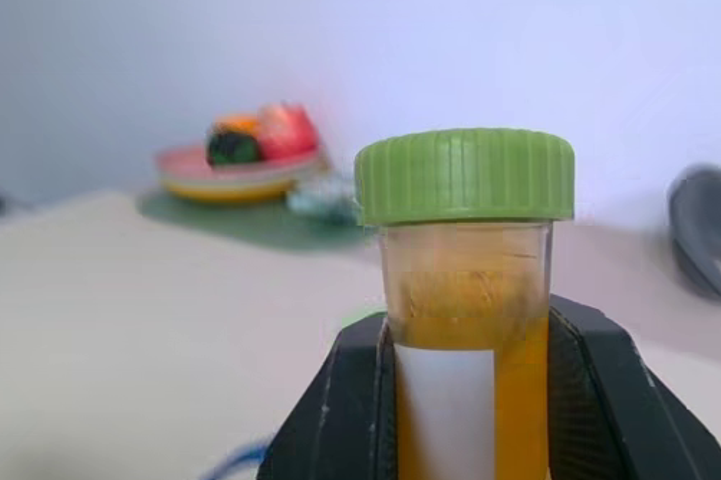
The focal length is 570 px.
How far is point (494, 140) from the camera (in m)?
0.072
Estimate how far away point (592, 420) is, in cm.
6.8
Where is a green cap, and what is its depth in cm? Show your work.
Position in the image: (450, 173)
Endpoints: (355, 178), (573, 172)
Size in the image = sqrt((573 - 355)**2 + (178 - 172)**2) = 218 px
Real size ~ 3.0 cm
Distance from the camera = focal length * real size / size in the image = 570 * 3.0 / 218 = 7.8 cm
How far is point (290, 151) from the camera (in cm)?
69.8
